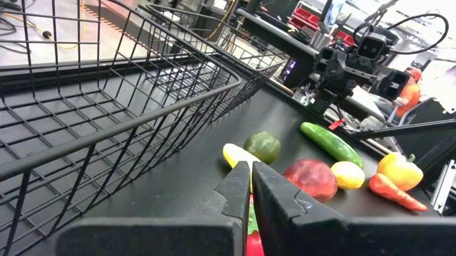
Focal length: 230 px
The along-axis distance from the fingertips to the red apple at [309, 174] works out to 17.5 cm.
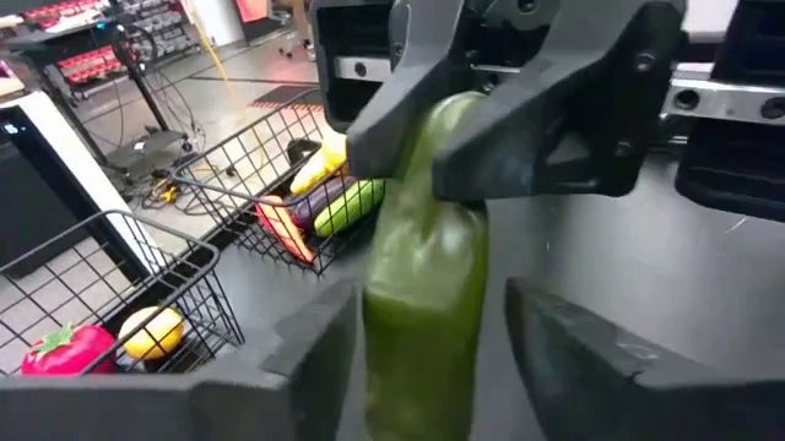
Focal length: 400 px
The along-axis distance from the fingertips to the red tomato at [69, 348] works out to 20.3 cm.
